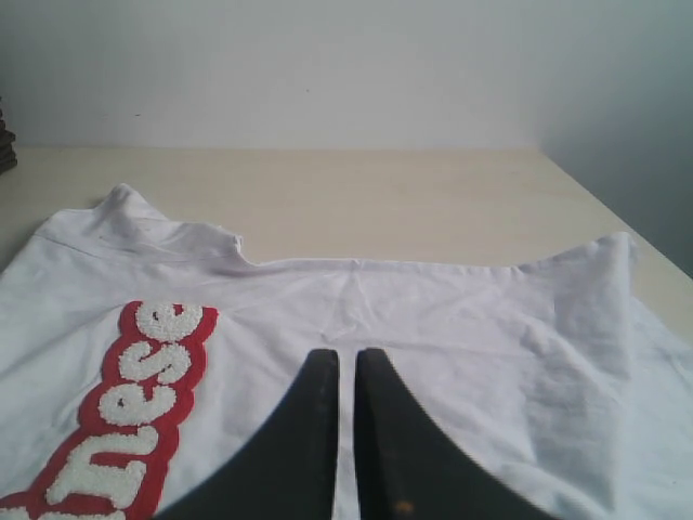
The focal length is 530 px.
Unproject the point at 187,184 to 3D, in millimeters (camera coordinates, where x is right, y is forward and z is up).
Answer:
(-176, 599, 61)

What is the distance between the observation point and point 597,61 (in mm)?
676

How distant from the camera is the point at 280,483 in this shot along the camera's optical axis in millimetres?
68

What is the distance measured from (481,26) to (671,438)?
0.48 metres

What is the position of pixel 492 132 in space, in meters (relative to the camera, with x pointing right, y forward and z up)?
(0.199, 0.723, 0.144)

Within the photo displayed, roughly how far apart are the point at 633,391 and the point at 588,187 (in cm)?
49.2

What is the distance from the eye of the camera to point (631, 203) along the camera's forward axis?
2.691ft

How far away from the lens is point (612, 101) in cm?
71.2

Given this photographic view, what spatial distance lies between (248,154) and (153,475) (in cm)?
46.3

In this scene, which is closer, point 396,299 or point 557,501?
point 557,501

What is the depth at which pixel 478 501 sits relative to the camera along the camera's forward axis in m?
0.06

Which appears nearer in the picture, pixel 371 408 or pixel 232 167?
pixel 371 408

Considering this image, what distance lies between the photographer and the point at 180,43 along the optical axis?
0.61 meters

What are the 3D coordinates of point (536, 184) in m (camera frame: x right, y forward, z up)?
(0.236, 0.660, 0.067)

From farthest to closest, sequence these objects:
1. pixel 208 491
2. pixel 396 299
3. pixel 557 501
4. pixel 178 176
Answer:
pixel 178 176
pixel 396 299
pixel 557 501
pixel 208 491

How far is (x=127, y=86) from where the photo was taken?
635 millimetres

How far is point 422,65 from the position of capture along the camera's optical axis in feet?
2.15

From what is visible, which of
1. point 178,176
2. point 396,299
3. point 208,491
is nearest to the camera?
point 208,491

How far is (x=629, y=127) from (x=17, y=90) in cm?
77.8

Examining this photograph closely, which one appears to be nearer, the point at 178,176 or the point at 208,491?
the point at 208,491

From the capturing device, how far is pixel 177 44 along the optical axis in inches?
24.12

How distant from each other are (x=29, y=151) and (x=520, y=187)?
0.59 metres

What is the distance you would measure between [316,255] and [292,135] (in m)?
0.26
